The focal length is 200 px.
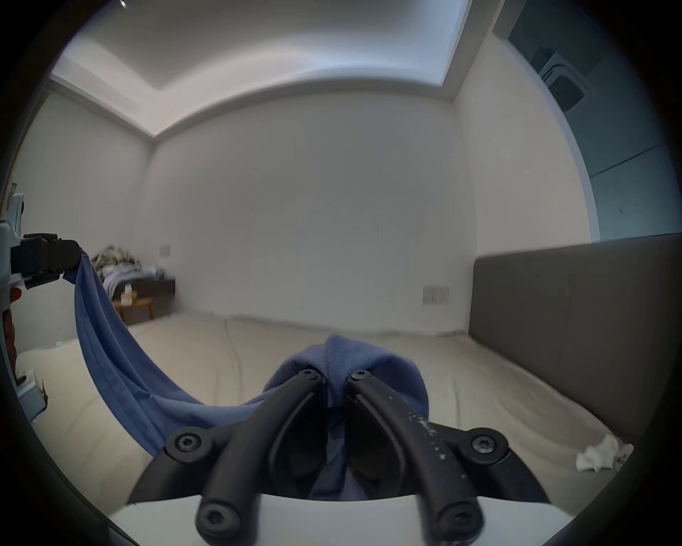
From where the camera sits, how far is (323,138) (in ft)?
4.017

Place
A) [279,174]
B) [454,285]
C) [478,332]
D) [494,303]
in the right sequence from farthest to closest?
[279,174] → [454,285] → [478,332] → [494,303]

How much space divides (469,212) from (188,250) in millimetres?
2119

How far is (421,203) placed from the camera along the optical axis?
1.165 meters

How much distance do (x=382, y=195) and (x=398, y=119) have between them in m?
0.673

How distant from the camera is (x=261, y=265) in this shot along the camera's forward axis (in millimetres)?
1276

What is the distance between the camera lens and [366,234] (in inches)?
47.40

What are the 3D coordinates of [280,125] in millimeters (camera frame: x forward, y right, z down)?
(1256, -476, -1161)

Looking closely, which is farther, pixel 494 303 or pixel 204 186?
pixel 204 186

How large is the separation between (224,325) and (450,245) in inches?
58.59

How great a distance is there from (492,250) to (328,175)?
3.683 ft

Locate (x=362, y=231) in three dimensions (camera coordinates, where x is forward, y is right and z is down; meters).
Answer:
(1.206, 0.129, -0.258)

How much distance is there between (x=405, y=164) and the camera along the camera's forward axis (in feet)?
3.842

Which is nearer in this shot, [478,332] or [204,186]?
[478,332]

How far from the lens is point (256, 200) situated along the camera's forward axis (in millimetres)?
1273

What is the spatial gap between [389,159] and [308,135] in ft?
1.998

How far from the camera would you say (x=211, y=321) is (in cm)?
113.6

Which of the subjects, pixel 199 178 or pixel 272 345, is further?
pixel 199 178

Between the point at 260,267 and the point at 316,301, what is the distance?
43.9 cm

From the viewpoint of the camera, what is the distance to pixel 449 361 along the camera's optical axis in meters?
0.735

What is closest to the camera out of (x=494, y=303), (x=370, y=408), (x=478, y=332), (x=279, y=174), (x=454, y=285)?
(x=370, y=408)

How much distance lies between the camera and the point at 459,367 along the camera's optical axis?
672mm

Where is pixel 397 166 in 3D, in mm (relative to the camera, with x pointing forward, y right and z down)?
(1177, 368, -702)
